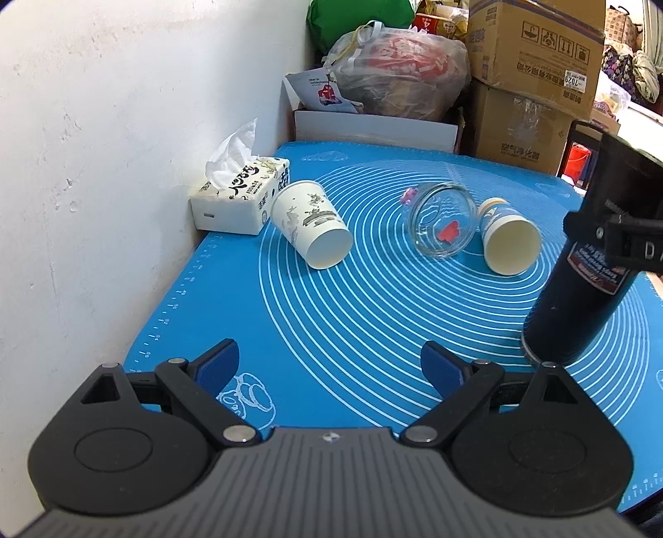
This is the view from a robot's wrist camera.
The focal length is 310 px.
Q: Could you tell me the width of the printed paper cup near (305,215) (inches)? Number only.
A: 2.2
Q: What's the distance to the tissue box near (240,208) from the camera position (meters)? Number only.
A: 0.336
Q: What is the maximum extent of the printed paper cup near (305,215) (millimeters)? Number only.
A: 97
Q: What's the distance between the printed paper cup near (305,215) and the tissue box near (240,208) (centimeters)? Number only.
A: 9.0
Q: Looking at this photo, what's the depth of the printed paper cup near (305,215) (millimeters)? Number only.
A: 296
